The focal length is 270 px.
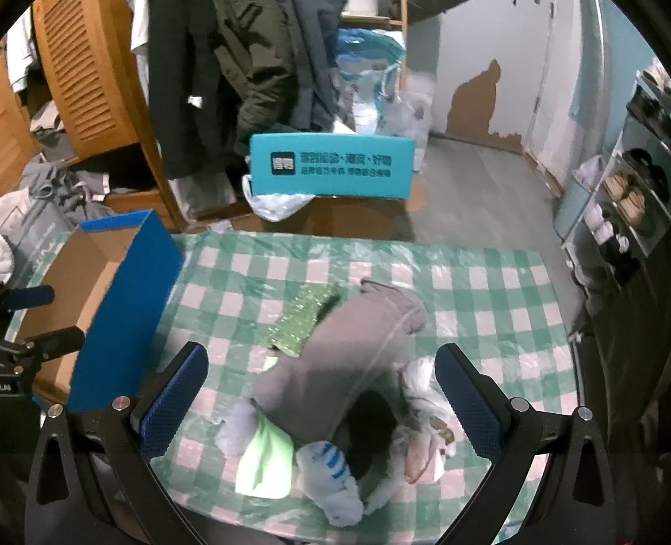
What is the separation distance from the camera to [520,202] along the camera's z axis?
107.3cm

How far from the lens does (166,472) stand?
201mm

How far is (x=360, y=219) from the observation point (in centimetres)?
64.7

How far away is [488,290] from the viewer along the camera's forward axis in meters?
0.355

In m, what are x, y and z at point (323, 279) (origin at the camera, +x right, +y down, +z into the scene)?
(-0.017, 0.009, 0.379)

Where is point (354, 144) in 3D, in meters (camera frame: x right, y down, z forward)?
(0.041, -0.255, 0.502)

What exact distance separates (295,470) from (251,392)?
0.105 m

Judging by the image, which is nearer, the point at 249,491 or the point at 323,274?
the point at 249,491

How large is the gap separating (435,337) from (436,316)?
3.1cm

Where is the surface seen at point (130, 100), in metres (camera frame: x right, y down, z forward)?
(-0.599, -0.513, 0.511)

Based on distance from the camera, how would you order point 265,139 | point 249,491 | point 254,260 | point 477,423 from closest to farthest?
point 477,423 < point 249,491 < point 254,260 < point 265,139

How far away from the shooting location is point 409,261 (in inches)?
15.10

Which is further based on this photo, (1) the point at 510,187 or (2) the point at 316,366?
(1) the point at 510,187

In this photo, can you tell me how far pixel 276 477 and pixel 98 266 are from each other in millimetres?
489

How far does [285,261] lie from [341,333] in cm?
15.7

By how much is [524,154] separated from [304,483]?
197.1 centimetres

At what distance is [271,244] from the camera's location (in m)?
0.400

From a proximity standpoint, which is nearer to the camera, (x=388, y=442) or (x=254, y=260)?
(x=388, y=442)

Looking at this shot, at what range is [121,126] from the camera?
1.818ft

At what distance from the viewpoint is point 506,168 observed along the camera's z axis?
1253mm

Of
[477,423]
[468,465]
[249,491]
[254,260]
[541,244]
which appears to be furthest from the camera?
[541,244]

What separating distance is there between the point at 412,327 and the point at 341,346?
8.7cm

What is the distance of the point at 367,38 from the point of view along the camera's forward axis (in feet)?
1.264
